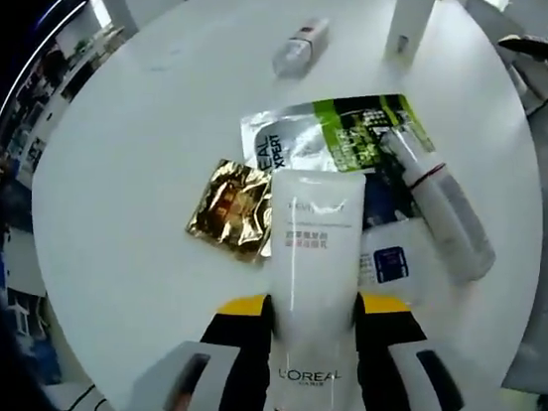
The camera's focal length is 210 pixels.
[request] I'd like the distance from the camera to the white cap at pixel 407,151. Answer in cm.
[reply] That's 11.5 cm.
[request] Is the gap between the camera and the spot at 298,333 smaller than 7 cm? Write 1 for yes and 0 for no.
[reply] 0
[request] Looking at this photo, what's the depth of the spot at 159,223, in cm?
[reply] That's 15.8 cm.
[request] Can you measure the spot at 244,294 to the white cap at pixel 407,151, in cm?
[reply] Somewhere around 14.4 cm.
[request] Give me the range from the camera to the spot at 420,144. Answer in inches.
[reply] It's about 4.5 in away.
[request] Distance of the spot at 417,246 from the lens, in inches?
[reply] Depth: 4.7 in.
